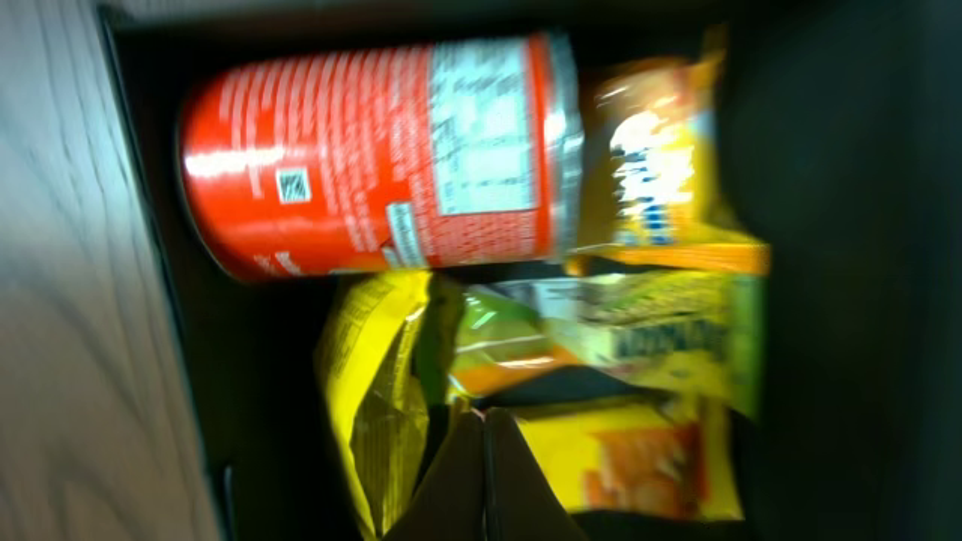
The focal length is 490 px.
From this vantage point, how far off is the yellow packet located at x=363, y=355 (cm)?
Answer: 15.6 centimeters.
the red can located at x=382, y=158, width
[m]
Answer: 0.059 meters.
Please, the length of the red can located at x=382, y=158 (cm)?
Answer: 10.1 centimeters.
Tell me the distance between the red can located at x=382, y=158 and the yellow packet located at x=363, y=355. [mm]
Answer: 67 millimeters.
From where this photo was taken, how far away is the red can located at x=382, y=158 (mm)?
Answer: 121 millimeters.
